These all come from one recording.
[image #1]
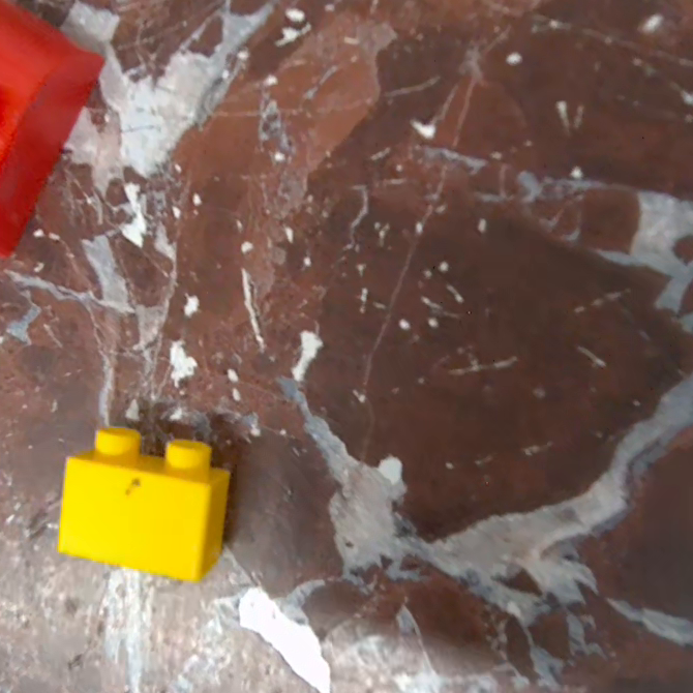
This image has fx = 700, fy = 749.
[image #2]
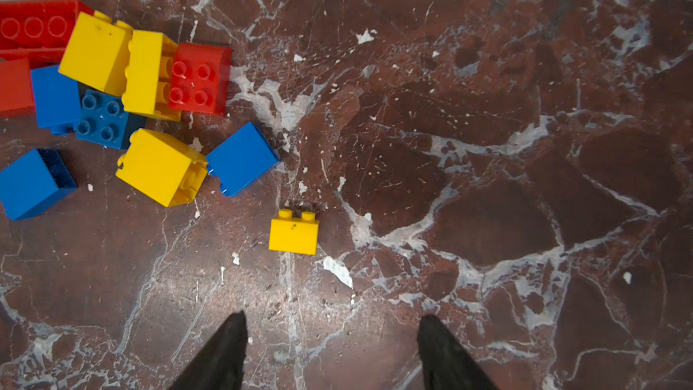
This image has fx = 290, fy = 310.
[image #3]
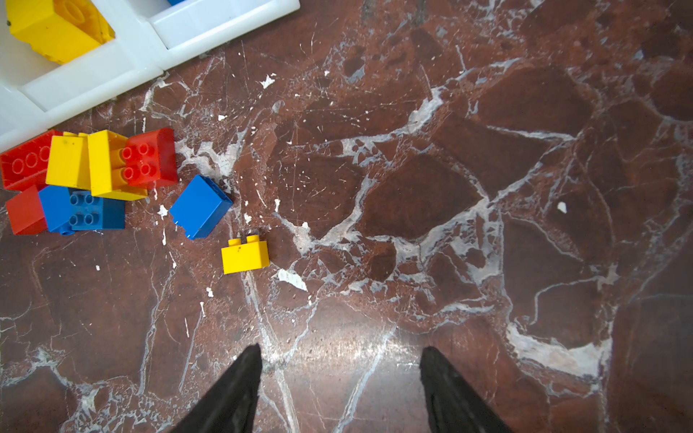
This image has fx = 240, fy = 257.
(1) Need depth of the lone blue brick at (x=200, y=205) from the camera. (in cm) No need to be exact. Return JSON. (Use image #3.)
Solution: {"estimate_cm": 20}
